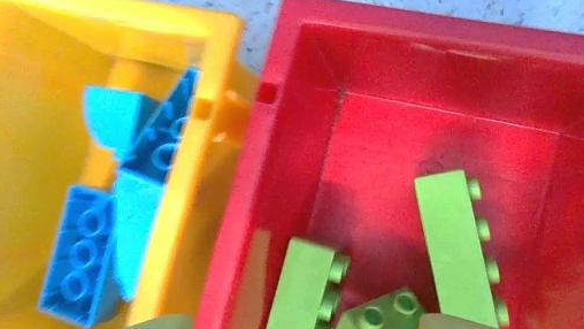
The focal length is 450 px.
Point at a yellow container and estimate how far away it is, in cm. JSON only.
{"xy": [14, 144], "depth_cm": 20.8}
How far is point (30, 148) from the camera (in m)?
0.22
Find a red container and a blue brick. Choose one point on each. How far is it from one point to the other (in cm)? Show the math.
Red container: at (377, 98), depth ≈ 21.3 cm
Blue brick: at (81, 293), depth ≈ 21.8 cm
Offset across the image ≈ 17.2 cm
Depth offset = 21.8 − 21.3 = 0.5 cm
Distance = √(offset across the image² + depth offset²) = √(17.2² + 0.5²) = 17.2 cm
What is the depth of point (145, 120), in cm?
21.7
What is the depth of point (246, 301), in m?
0.16
